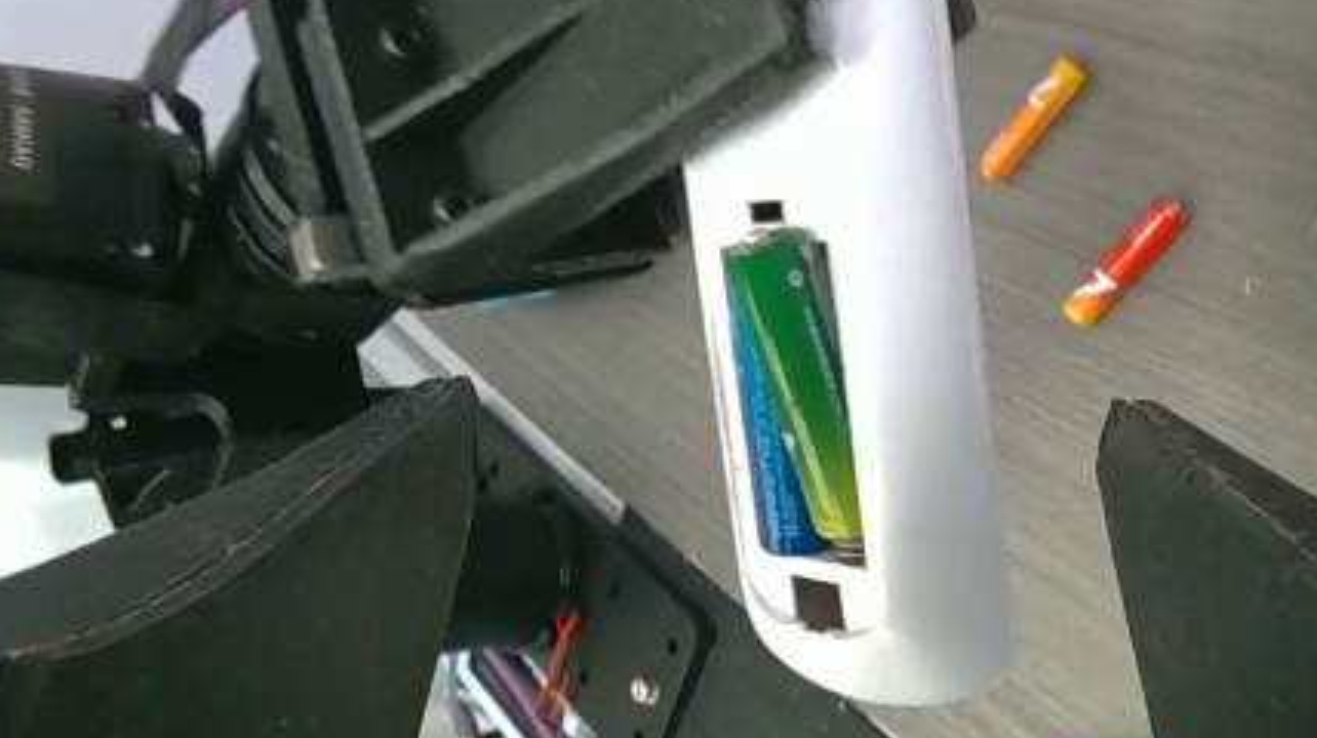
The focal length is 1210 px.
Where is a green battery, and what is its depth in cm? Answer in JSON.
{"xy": [773, 272], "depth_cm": 15.9}
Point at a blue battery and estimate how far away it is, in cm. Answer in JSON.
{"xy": [786, 527], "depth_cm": 17.0}
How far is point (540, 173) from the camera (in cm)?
18.0
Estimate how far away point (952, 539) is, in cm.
16.1
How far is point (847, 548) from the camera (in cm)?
16.5
